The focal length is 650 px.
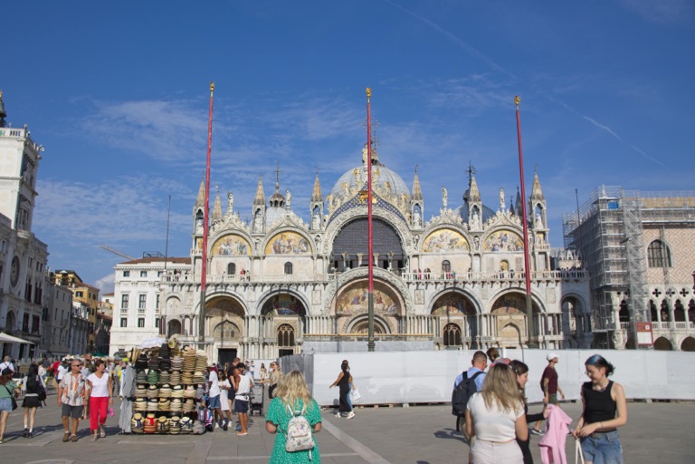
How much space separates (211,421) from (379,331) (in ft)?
106

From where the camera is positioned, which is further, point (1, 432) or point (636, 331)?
point (636, 331)

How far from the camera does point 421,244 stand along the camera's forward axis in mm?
48562

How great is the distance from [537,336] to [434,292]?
7.81m

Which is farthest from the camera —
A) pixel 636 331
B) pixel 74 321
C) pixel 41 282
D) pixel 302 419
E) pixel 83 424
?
pixel 74 321

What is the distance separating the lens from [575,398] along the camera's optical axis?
22.2 m

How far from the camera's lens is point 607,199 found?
48406 mm

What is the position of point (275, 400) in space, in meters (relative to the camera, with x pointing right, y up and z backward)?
(-0.77, -1.80, -6.96)

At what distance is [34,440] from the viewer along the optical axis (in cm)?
1404

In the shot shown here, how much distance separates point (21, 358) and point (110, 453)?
4150 centimetres

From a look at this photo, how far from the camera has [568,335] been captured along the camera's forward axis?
46781 mm

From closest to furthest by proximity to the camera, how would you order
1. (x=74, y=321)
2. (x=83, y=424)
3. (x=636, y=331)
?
(x=83, y=424) → (x=636, y=331) → (x=74, y=321)

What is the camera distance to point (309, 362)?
21.9m

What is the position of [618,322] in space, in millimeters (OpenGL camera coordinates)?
(19201, -6379, -46031)

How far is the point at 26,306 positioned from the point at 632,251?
45382 millimetres

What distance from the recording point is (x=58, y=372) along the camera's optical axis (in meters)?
26.2

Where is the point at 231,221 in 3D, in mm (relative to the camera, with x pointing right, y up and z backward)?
(-8937, 800, -49938)

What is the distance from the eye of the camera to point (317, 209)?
52062 millimetres

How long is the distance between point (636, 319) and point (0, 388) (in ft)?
136

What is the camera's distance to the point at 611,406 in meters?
6.72

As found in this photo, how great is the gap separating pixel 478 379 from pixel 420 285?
3567cm

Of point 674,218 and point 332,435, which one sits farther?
point 674,218
